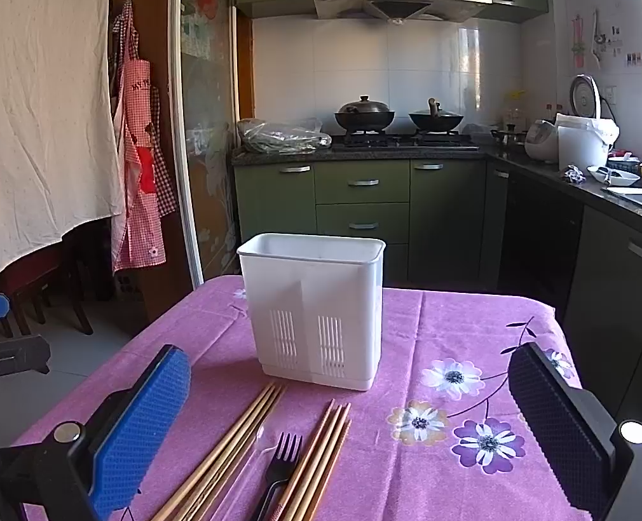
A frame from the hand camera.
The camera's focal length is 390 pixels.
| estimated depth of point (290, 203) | 1.96 m. |
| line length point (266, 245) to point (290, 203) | 1.54 m. |
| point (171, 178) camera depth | 1.35 m. |
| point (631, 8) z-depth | 1.02 m. |
